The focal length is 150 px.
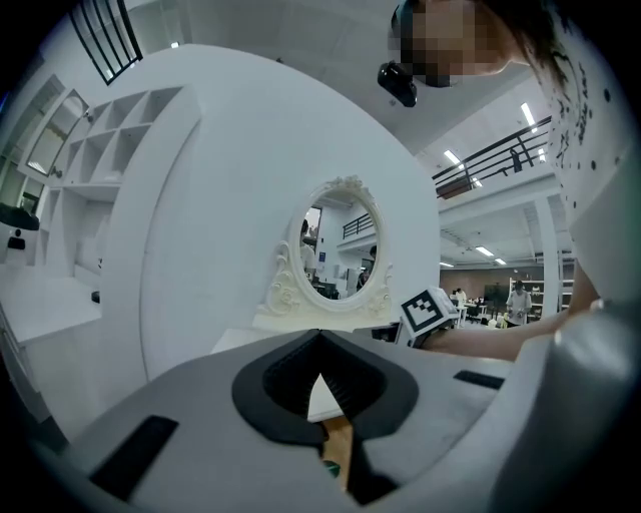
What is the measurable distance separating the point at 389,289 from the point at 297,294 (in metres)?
0.54

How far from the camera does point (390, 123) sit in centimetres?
336.5

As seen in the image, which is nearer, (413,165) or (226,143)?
(226,143)

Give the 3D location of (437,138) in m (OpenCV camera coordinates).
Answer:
(3.360, -3.357, 2.994)

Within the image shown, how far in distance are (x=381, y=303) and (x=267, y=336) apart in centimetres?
59.1

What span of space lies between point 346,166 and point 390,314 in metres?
0.91

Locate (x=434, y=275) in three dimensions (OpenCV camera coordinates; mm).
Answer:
(885, 144, 998)

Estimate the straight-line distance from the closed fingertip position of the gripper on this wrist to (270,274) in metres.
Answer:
0.60

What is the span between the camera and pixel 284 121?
29.32 inches

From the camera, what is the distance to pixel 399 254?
2.899ft

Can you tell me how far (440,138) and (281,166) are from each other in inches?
203.46

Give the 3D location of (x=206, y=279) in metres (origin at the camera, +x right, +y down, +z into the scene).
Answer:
(-0.505, 0.102, 0.587)

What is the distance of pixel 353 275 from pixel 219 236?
2.239 ft

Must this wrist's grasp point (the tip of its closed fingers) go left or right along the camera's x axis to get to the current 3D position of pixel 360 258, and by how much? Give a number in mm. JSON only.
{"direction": "right", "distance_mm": 217}

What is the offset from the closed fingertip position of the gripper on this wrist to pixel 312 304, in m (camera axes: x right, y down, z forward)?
(-0.036, 0.164, 0.561)

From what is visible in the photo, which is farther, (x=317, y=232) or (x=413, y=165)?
(x=413, y=165)

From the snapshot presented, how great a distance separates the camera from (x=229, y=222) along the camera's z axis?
0.63 metres

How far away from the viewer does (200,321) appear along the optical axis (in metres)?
0.56

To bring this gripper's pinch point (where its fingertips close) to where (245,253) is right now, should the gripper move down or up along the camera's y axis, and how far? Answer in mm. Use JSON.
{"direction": "up", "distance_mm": 64}

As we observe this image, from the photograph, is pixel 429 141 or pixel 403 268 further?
pixel 429 141

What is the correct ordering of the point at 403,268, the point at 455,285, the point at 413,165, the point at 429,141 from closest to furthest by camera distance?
the point at 403,268
the point at 413,165
the point at 429,141
the point at 455,285

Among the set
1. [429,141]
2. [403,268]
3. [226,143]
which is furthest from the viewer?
[429,141]

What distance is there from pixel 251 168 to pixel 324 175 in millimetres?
386

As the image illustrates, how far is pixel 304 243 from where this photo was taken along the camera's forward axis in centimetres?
70.8

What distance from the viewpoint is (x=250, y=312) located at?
0.63m

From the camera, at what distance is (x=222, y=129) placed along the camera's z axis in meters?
0.64

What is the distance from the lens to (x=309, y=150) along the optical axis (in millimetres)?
771
